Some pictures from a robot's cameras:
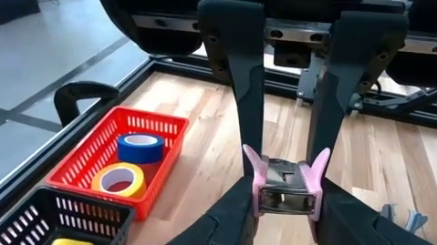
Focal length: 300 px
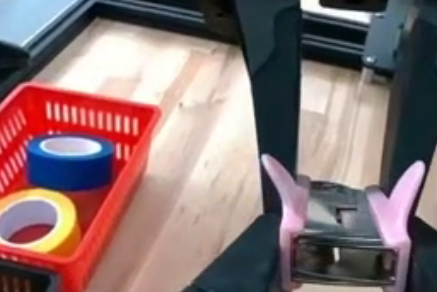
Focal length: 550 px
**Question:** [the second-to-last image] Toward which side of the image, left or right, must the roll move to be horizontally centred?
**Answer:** Right

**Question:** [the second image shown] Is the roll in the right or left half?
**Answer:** Left

